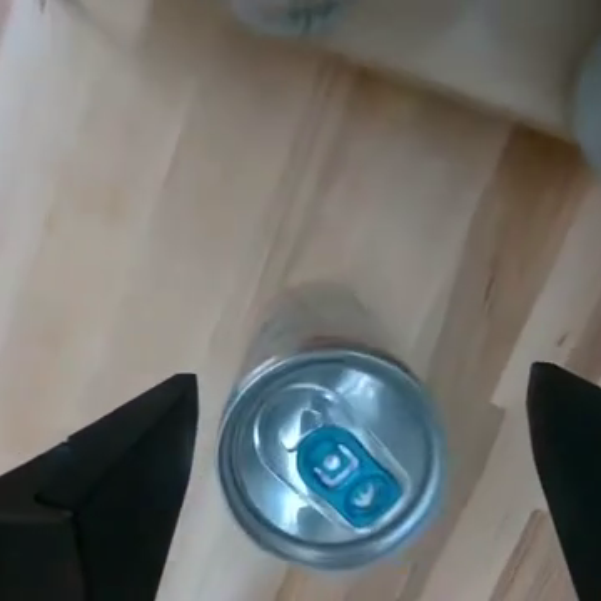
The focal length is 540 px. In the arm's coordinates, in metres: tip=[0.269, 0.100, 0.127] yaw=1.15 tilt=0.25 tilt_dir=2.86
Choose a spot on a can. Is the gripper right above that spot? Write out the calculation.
Can: at (329, 448)
Going straight down, the gripper lands at: (335, 374)
Error right in the image ≈ -0.002 m
Error up in the image ≈ -0.017 m
Image right, in the arm's axes = (cos(yaw), sin(yaw)) = (cos(1.15), sin(1.15)) = (0.408, 0.913)
Image up, in the arm's axes = (-sin(yaw), cos(yaw)) = (-0.913, 0.408)
Move = error right × image right + error up × image up = -0.002 × (0.408, 0.913) + (-0.017) × (-0.913, 0.408) = (0.015, -0.009) m
New position = tip + move = (0.269, 0.100) + (0.015, -0.009) = (0.284, 0.091) m
Length of the move = √(0.015² + (-0.009)²) = 0.017 m
Lined up (within 0.02 m)? 0.017 < 0.02, so yes
